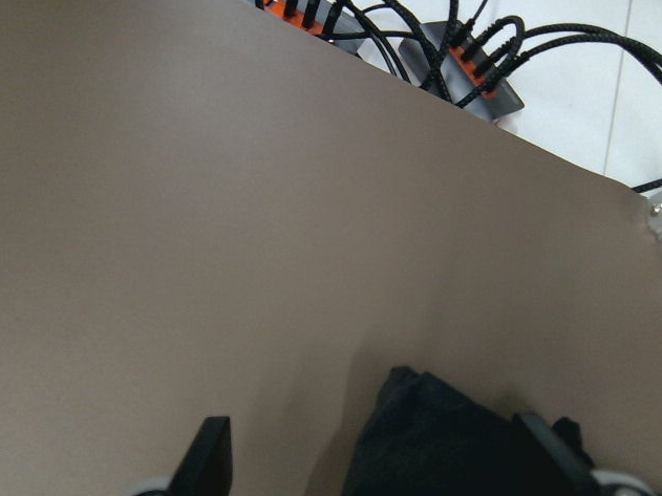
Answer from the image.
Prompt: How far does point [83, 233] lie from the point of view of this shot?
Response: 22.1cm

Prompt: How far does point [388, 316] lie from the point of view of this shot?
Response: 24.5cm

Prompt: How far does point [314, 25] lie from the point of view of this shot?
Response: 34.1cm

Prompt: How far does point [205, 428] lie from the point of view of this shot?
Response: 13.2cm

Prompt: How far does point [128, 323] lie from the point of view of this shot?
Response: 21.3cm

Prompt: How far does point [99, 231] lie from the point of view of this shot?
Response: 22.3cm

Prompt: How far away does point [166, 379] sit from the point where this was shot?
Response: 20.9cm

